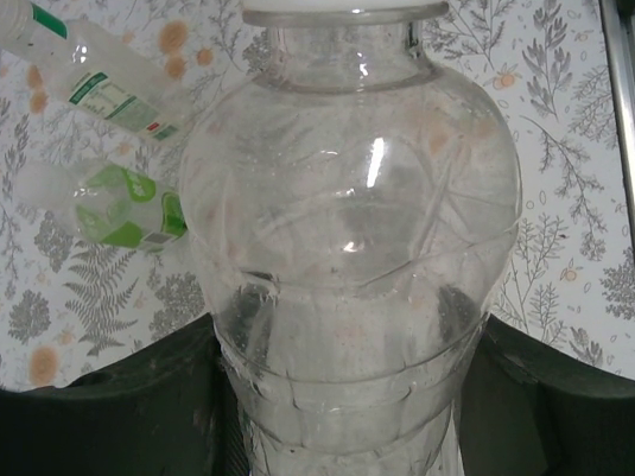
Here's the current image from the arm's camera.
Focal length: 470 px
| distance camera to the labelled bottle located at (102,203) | 36.0 centimeters |
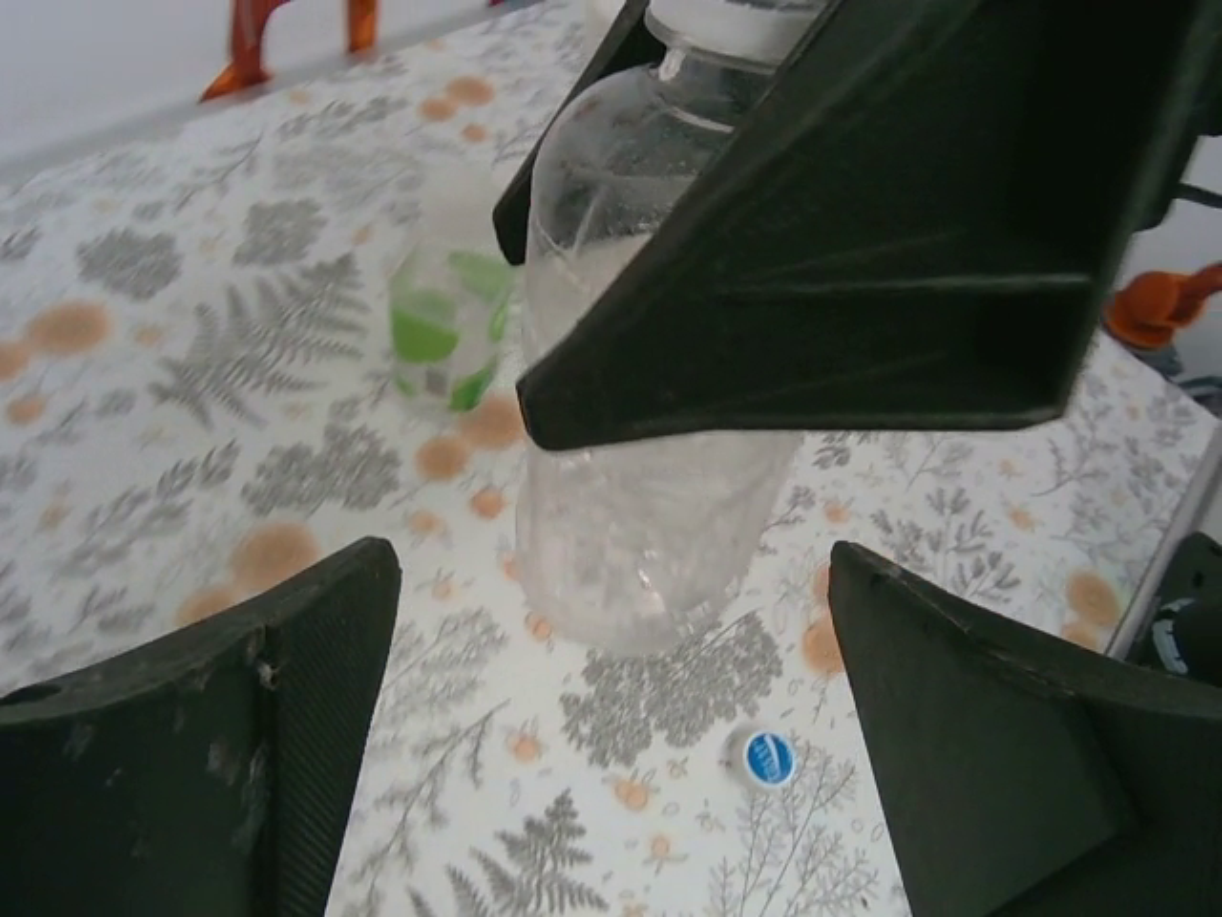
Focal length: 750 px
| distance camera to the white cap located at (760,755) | 37.9 centimeters |
